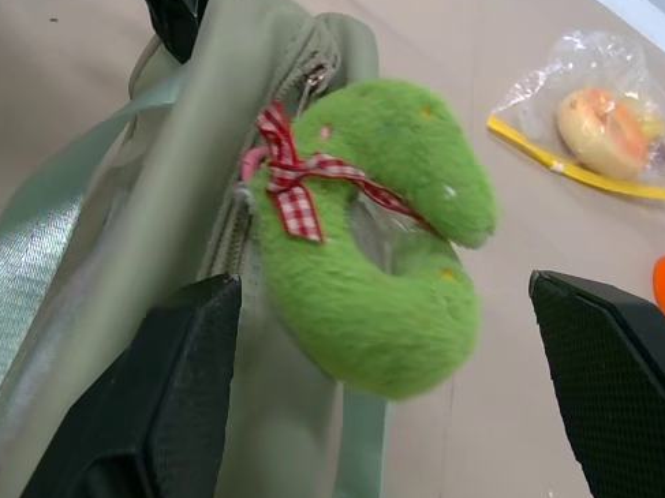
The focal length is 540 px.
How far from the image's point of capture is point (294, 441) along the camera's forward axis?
115 mm

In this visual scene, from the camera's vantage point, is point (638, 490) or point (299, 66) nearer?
point (638, 490)

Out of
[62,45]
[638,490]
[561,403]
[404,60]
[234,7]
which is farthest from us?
[404,60]

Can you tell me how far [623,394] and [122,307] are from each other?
81 mm

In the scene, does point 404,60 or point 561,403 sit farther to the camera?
point 404,60

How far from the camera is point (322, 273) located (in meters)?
0.104

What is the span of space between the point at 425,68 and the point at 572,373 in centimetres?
36.6

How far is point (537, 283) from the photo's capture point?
114 millimetres

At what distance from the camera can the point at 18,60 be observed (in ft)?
0.869

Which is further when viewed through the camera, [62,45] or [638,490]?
[62,45]

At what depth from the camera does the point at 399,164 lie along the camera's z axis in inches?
4.38

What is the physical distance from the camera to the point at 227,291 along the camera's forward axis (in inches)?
4.02

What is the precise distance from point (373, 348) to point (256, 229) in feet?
0.127

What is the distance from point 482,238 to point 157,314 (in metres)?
0.066

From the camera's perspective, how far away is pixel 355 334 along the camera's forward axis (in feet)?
0.322

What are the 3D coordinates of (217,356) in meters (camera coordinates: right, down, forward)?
(-0.019, 0.018, 0.090)

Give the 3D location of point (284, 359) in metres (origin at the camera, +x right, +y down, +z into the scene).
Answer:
(-0.010, 0.025, 0.120)

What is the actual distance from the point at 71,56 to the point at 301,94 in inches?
8.13

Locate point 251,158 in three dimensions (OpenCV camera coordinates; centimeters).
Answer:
(-1.7, -1.9, 11.6)

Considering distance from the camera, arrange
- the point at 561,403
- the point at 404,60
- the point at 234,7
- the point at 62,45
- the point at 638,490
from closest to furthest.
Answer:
the point at 638,490, the point at 561,403, the point at 234,7, the point at 62,45, the point at 404,60

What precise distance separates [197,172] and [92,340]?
41 millimetres

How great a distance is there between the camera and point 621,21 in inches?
26.43

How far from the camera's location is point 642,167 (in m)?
0.457
